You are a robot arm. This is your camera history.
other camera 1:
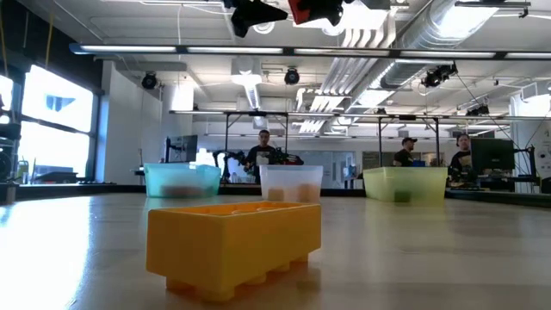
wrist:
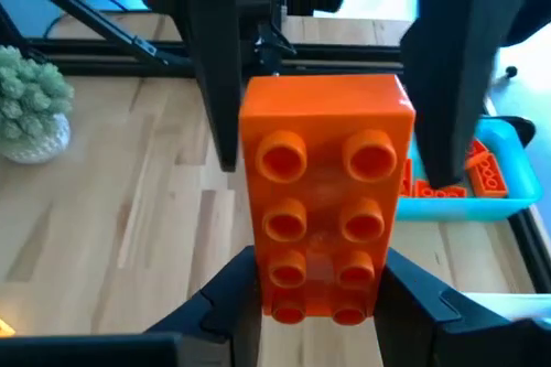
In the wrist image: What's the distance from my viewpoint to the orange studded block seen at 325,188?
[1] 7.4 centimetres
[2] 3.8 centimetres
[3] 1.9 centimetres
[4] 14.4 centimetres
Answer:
1
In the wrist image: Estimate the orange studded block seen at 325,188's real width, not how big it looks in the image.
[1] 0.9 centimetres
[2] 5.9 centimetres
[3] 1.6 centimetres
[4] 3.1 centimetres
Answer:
4
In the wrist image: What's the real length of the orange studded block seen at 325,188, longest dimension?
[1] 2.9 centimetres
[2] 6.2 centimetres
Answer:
2
